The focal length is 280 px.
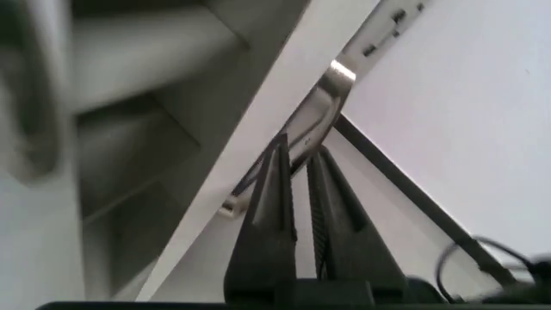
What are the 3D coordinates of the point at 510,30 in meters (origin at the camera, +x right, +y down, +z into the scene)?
(0.651, -0.354, 0.765)

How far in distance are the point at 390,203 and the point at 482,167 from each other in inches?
13.05

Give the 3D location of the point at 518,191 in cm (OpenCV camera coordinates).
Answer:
(83.1, 11.4, 94.1)

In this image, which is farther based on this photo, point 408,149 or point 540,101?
point 408,149

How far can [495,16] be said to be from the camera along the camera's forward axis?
766mm

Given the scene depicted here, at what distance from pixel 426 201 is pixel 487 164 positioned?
0.250 m

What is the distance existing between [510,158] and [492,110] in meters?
0.176

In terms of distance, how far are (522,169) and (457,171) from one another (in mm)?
180

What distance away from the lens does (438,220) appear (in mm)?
1084

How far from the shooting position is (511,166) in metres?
0.916

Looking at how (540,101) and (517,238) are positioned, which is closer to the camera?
(540,101)

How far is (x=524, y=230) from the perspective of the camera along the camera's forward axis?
0.987m

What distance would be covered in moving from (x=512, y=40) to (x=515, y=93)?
0.502 ft

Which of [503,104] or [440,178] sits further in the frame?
[440,178]

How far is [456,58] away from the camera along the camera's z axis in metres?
0.855

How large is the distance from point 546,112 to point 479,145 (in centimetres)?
18.7

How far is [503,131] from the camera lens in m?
0.883

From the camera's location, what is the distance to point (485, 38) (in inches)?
31.43

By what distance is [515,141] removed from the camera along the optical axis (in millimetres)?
879

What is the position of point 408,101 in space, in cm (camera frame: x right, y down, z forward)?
(47.2, -20.2, 98.6)

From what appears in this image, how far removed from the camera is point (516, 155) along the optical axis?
0.895 meters
